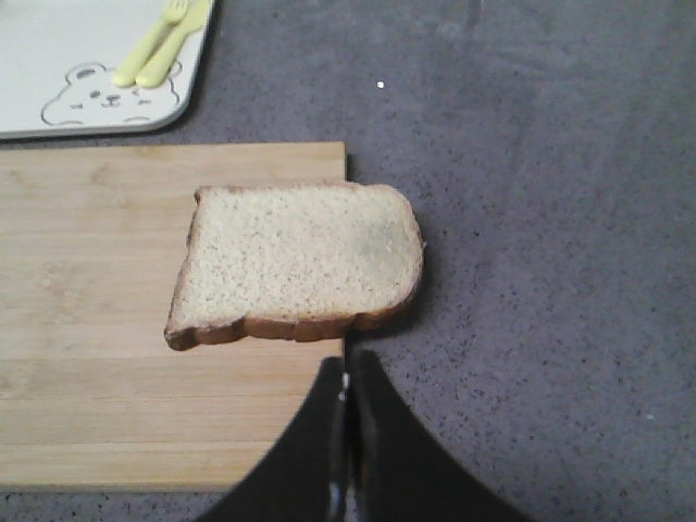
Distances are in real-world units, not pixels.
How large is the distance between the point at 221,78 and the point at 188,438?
0.324m

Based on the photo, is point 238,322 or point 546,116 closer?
point 238,322

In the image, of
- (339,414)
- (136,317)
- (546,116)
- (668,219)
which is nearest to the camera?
(339,414)

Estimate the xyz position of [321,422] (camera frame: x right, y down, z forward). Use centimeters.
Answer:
(-0.4, 2.7, 8.5)

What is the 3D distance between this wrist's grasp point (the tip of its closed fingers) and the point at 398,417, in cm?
3.2

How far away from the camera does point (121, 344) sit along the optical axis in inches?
11.58

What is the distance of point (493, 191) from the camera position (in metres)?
0.373

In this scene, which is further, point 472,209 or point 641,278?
point 472,209

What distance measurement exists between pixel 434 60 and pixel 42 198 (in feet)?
1.094

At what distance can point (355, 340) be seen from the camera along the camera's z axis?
0.305 metres

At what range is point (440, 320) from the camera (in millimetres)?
310

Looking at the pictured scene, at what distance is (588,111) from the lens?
0.424 meters

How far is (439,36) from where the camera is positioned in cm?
50.4

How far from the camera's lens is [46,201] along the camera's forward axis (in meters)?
0.365

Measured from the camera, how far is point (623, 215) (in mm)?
354

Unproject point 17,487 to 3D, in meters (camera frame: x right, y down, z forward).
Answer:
(-0.154, 0.112, 0.253)

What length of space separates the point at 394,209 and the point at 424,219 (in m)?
0.044

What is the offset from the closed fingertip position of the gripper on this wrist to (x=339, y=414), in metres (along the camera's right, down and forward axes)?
(-0.004, -0.005, -0.029)

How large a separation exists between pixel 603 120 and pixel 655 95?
0.059 m

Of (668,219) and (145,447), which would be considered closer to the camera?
(145,447)

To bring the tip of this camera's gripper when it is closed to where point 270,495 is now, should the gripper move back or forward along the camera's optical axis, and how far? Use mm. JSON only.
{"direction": "back", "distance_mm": 51}

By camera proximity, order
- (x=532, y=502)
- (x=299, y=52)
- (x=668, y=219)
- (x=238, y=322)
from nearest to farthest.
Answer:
1. (x=532, y=502)
2. (x=238, y=322)
3. (x=668, y=219)
4. (x=299, y=52)

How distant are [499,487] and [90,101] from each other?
0.421 m

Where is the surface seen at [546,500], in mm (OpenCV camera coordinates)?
(93, 116, 249)

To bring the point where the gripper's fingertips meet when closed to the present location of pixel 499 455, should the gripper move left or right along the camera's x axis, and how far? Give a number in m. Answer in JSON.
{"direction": "right", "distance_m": 0.072}

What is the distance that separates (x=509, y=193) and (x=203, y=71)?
11.42 inches

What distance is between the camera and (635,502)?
24.6 cm
